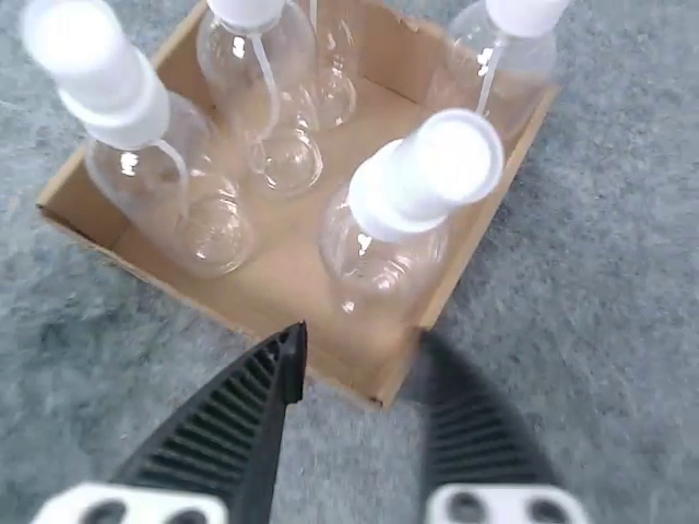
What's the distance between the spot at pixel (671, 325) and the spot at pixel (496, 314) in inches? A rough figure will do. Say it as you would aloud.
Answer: Three inches
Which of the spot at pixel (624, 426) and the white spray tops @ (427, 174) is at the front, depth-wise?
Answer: The white spray tops @ (427, 174)
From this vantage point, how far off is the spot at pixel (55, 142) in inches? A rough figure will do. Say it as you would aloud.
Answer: Ten inches
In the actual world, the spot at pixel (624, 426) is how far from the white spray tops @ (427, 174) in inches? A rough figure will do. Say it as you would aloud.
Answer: Seven inches
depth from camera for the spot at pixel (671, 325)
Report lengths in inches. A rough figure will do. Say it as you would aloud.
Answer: Nine inches
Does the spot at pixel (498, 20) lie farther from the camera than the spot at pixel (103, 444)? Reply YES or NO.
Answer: NO
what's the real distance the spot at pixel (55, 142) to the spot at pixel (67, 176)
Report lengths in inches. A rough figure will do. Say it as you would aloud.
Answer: Three inches
